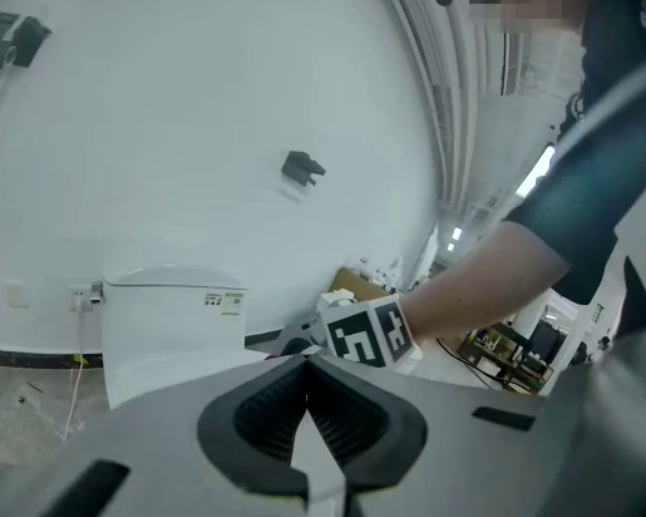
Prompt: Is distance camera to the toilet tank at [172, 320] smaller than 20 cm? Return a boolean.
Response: false

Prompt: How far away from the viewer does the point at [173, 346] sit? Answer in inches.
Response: 14.4 in from the camera.

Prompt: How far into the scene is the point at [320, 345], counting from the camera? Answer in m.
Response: 0.202 m.

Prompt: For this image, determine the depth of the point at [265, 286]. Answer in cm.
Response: Somewhere near 98.4 cm.

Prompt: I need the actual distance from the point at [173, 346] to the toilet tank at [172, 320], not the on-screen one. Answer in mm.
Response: Close to 78 mm.

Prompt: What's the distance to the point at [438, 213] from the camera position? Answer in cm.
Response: The camera is 400.2 cm from the point at [438, 213].

